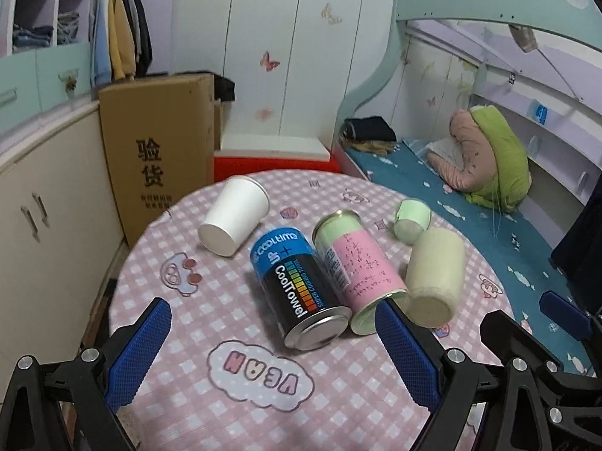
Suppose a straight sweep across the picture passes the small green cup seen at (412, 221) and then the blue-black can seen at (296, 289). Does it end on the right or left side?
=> left
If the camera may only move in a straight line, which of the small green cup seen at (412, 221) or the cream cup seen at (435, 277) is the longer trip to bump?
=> the small green cup
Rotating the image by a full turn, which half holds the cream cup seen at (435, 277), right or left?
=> right
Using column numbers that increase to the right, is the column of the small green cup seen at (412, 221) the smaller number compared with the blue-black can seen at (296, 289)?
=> no
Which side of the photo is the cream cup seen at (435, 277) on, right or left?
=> right
